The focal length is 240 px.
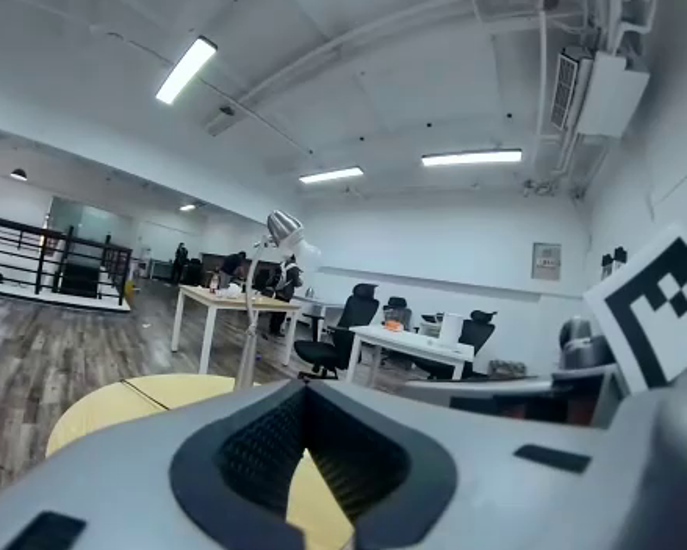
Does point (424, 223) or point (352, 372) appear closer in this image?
point (352, 372)

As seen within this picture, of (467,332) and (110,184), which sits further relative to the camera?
(110,184)

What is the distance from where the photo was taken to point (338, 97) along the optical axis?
2.671 meters

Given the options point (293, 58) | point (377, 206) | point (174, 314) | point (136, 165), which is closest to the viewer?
point (293, 58)

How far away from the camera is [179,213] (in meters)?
4.706

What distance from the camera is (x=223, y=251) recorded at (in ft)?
18.206

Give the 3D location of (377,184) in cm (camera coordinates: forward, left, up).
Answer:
(453.8, -71.5, 179.1)

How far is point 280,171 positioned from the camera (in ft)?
15.180

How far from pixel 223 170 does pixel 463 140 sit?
405.3 cm

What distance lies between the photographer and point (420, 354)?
5.276 ft

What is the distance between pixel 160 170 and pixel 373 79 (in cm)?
339.0

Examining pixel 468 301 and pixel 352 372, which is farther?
pixel 468 301

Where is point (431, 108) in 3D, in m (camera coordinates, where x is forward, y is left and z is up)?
(2.603, -1.187, 2.082)

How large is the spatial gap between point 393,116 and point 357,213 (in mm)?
2282

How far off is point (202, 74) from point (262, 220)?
2963 mm

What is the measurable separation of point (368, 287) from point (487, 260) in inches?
97.28

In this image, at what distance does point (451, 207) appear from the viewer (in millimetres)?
4022

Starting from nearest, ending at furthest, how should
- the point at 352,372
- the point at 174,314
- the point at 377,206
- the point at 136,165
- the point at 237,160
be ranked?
1. the point at 352,372
2. the point at 136,165
3. the point at 174,314
4. the point at 237,160
5. the point at 377,206

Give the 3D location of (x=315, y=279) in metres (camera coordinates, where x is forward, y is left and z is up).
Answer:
(5.320, 0.630, -0.110)

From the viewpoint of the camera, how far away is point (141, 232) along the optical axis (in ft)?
13.556

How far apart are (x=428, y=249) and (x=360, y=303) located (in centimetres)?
232.4

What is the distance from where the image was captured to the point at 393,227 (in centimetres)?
452.7

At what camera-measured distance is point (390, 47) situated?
5.839 ft
